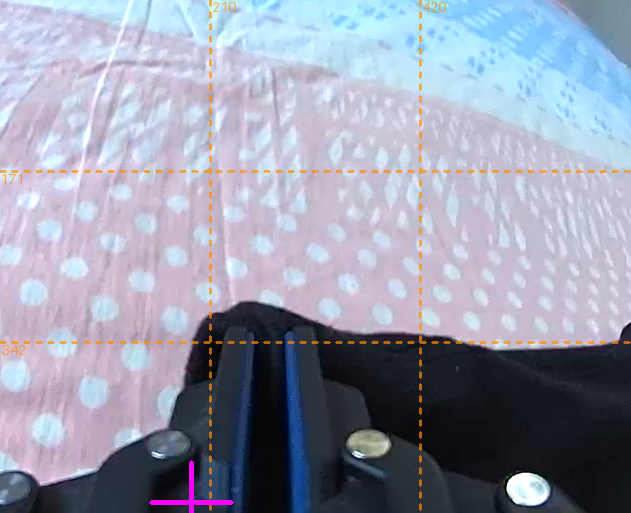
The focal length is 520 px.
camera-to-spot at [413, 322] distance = 219 mm
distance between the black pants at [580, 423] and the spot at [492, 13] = 751 mm
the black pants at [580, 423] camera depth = 187 mm
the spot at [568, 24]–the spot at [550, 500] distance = 1383 mm
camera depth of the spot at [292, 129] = 282 mm
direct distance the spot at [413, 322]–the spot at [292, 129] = 130 mm
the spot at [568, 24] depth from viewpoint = 1127 mm
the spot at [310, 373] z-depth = 104 mm
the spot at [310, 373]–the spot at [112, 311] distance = 89 mm
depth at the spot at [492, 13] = 749 mm
